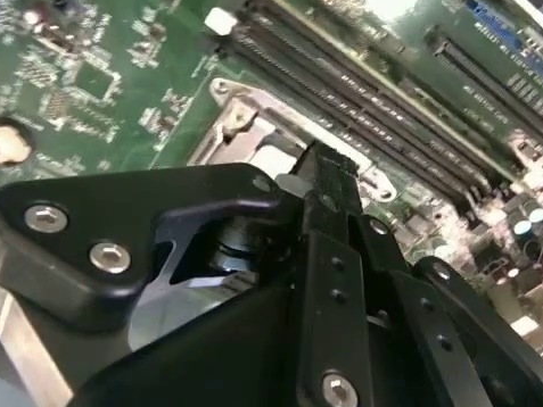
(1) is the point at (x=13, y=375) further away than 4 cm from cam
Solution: Yes
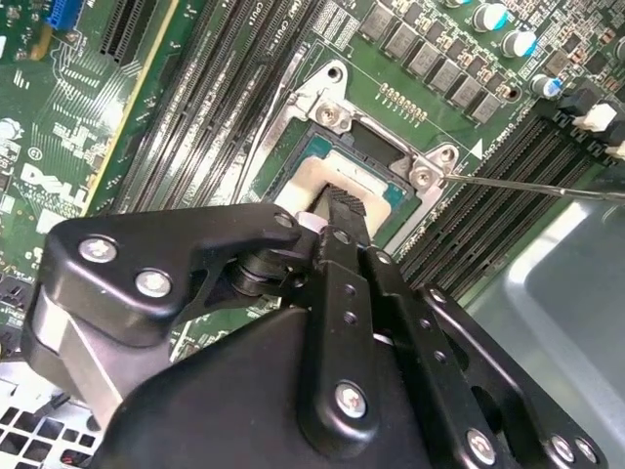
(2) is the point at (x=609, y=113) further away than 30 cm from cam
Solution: No
